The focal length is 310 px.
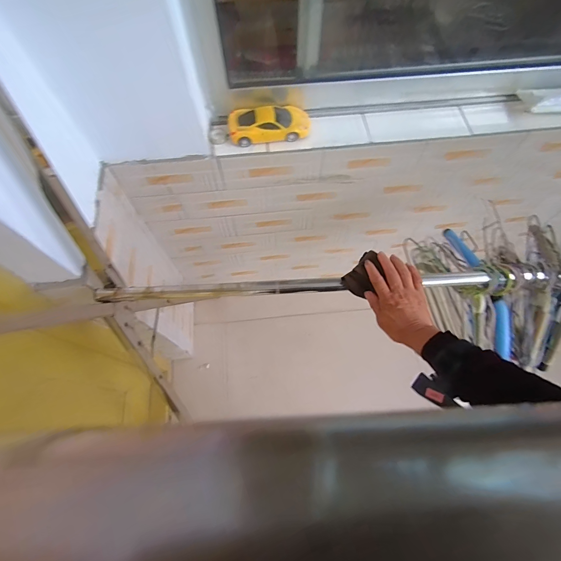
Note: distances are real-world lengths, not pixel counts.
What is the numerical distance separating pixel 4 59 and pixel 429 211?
111.6 centimetres

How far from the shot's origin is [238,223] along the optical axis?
3.322ft

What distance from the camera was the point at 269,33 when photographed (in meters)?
1.556

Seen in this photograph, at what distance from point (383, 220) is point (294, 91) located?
20.37 inches

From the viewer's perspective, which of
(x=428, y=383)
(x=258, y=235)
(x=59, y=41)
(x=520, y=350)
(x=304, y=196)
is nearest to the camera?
(x=428, y=383)

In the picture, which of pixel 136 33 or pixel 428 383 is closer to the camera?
pixel 428 383

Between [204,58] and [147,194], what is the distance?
35.3 centimetres

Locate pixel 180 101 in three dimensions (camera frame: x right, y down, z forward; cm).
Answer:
(-23.3, -41.8, 72.9)

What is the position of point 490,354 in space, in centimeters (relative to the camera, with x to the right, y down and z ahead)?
(28.4, 10.0, 42.0)

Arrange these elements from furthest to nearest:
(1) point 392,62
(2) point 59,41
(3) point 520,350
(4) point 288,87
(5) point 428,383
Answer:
(1) point 392,62, (4) point 288,87, (3) point 520,350, (2) point 59,41, (5) point 428,383

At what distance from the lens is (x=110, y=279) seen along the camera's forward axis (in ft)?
1.945

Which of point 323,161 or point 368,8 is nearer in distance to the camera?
point 323,161

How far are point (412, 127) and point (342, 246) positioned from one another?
0.487 meters

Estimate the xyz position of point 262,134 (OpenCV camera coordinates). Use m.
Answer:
(-0.043, -0.346, 0.737)

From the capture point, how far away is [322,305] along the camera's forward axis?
1.594 metres

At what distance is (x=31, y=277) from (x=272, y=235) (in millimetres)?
685

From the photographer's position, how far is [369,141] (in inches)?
30.90

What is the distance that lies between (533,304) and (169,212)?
0.933m

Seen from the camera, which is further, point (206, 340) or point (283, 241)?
point (206, 340)

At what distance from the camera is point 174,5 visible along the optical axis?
1.836 feet

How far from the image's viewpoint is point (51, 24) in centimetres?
53.2

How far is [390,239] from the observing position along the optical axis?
1.186m

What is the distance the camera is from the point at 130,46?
0.614 meters
